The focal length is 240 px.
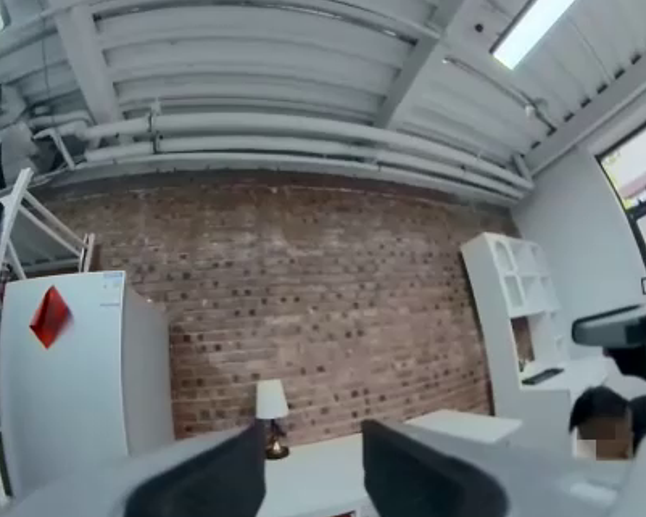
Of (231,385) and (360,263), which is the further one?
(360,263)

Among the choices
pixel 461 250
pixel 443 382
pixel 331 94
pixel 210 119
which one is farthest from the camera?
pixel 461 250

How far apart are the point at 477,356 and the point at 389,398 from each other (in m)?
0.833

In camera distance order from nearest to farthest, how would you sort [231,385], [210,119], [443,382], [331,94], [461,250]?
[231,385] < [210,119] < [443,382] < [331,94] < [461,250]

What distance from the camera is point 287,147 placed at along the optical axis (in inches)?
58.28

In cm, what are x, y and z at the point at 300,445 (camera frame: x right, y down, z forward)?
(-10.4, 95.9, 102.2)

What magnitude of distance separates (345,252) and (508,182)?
1.950 metres

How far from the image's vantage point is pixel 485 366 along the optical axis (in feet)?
5.106

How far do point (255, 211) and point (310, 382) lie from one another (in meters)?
1.080

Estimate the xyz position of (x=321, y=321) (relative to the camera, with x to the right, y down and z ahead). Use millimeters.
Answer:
(-6, 354, 1342)

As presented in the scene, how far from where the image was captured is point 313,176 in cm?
177.2

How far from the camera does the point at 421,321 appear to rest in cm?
153.5

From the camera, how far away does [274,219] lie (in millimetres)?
1529

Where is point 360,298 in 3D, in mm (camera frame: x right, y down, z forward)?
(229, 243, 1470)

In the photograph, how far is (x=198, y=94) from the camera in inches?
54.21

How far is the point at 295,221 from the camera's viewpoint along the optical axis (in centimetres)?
156.7

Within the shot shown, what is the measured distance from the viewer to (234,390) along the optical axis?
3.465 feet

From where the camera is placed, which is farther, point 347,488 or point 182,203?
point 182,203

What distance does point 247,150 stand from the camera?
147.7 centimetres

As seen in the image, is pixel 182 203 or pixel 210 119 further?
pixel 182 203

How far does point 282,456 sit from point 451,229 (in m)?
2.050

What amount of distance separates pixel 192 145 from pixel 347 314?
1361 mm

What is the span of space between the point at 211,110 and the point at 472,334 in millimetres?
2457
